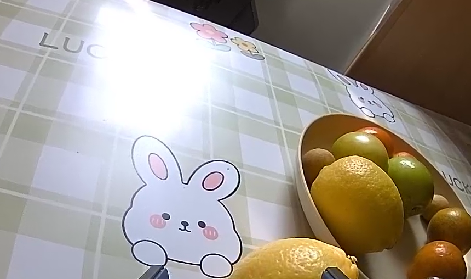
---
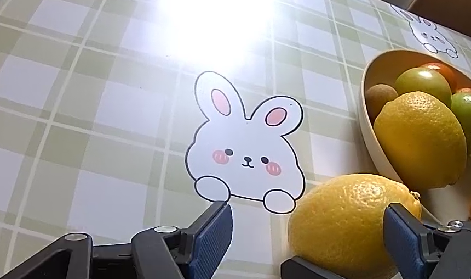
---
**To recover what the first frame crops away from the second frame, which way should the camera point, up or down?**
down

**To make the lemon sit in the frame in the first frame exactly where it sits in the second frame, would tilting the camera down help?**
yes

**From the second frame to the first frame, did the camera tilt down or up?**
up

